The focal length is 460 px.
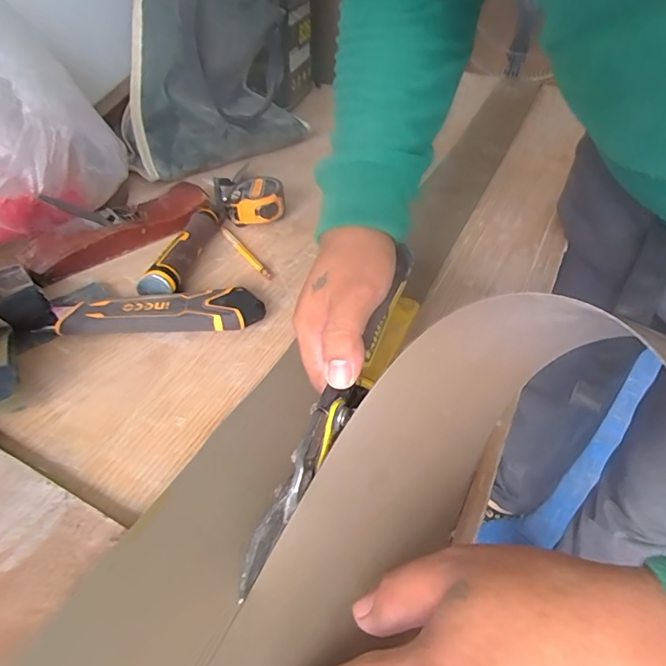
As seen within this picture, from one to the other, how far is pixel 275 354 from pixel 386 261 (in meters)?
0.140

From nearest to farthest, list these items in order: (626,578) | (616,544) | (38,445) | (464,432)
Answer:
(626,578) < (464,432) < (38,445) < (616,544)

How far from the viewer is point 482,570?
175 mm

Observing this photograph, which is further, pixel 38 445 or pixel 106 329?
pixel 106 329

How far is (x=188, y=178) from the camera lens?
23.67 inches

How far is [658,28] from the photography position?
0.178 metres

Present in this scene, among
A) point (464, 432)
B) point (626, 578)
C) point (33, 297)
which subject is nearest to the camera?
point (626, 578)

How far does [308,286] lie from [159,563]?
7.08 inches

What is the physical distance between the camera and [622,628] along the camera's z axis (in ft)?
0.471

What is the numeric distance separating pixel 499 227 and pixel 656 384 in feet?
0.789

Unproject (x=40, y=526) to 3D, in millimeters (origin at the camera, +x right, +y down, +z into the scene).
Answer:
(-169, 112, 266)

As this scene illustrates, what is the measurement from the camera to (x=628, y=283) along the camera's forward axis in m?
0.419

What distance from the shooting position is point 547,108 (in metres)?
0.911

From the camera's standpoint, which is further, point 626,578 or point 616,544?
point 616,544

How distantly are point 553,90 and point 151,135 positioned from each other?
2.663 feet

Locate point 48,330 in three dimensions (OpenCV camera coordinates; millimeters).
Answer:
(-238, -2, 384)

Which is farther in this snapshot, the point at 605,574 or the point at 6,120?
the point at 6,120

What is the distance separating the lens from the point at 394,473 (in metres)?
0.269

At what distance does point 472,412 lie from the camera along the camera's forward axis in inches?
11.20

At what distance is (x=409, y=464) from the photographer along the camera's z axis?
27.3cm

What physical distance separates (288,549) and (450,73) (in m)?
0.330

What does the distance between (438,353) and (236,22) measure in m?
0.540

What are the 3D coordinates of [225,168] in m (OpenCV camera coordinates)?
(-0.147, -0.225, 0.629)
